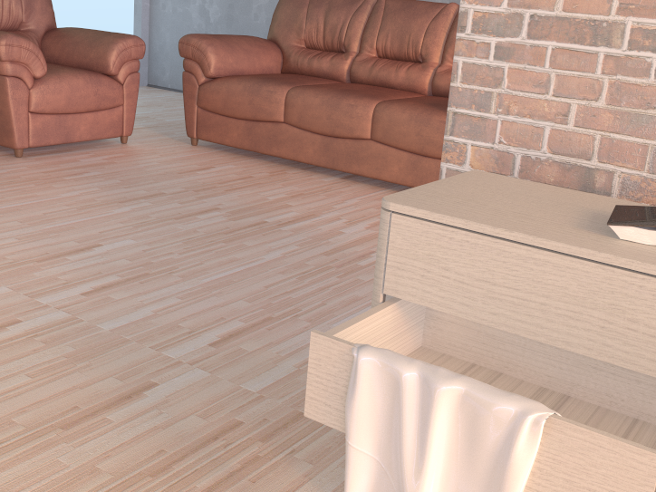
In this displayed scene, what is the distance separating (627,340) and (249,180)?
3.08 metres

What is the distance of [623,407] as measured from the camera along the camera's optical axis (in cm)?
131

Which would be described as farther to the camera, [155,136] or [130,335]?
[155,136]

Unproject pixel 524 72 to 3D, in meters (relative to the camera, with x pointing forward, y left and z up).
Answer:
(1.61, -0.40, 0.35)

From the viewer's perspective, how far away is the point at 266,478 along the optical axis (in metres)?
1.62

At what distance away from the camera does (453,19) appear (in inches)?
179

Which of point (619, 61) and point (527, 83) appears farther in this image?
point (527, 83)

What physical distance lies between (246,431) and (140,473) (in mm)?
260

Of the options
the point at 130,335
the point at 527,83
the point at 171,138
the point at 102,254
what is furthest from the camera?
the point at 171,138

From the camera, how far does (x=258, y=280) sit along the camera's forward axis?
8.83ft

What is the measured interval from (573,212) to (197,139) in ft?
12.2

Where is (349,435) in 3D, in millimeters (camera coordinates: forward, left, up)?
(1166, -31, -272)

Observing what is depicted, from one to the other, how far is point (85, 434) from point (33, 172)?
8.00ft

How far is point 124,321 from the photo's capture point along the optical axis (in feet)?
7.51

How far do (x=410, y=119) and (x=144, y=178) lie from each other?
1.33 meters

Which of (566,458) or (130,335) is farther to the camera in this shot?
(130,335)

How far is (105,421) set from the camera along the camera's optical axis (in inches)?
69.8

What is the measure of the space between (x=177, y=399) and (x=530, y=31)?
1132 mm

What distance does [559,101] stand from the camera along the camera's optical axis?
1.58 meters

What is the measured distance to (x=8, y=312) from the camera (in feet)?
7.50

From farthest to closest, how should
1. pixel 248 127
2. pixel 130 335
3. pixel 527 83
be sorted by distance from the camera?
pixel 248 127 > pixel 130 335 > pixel 527 83

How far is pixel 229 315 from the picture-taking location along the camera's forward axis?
2386 millimetres

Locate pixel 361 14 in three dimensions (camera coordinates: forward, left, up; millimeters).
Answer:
(4827, -206, 1404)
